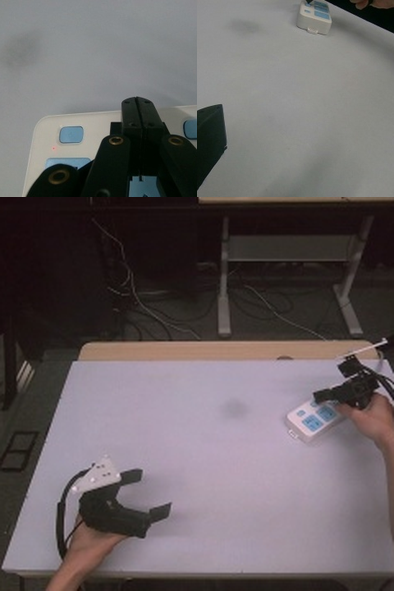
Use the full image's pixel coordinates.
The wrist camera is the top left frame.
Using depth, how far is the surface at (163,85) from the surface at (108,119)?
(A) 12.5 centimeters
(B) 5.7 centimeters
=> B
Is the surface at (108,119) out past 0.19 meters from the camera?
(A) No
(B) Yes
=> A
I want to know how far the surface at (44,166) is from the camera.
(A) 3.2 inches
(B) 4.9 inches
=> B
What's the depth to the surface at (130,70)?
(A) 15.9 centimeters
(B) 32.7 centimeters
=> A
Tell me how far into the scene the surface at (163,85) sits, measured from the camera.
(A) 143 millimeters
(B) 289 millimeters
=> A
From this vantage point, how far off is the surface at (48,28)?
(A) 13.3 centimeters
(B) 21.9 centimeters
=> B
